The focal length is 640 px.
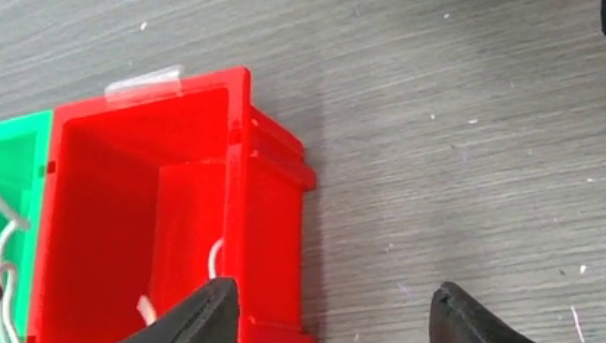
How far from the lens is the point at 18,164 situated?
1.328ft

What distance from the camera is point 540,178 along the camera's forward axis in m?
0.30

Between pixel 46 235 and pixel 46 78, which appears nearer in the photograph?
pixel 46 235

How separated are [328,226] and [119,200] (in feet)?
0.40

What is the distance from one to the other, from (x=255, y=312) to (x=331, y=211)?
8.4 centimetres

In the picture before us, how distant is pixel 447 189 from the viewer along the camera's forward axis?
12.40 inches

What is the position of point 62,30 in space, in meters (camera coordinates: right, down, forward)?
(-0.178, -0.104, 0.491)

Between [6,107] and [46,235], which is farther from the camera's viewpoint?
[6,107]

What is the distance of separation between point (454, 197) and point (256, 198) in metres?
0.10

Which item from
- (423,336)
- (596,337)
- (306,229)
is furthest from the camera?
(306,229)

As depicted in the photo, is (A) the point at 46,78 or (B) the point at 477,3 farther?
(A) the point at 46,78

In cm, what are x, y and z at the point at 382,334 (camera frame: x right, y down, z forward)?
(4.0, 8.1, 30.8)

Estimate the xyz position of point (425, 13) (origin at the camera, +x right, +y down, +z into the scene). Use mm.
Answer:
(68, -86, 351)

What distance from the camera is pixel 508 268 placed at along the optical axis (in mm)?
290

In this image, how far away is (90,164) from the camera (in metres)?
0.35

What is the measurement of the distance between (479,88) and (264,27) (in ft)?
0.48

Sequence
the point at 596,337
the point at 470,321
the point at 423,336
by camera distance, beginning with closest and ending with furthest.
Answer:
the point at 470,321 → the point at 596,337 → the point at 423,336

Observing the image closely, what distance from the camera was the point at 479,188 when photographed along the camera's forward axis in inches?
12.12

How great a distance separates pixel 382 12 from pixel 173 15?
0.15m

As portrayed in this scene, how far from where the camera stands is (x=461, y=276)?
299mm

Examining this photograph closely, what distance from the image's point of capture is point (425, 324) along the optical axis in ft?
0.98

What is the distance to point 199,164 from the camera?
1.270 ft
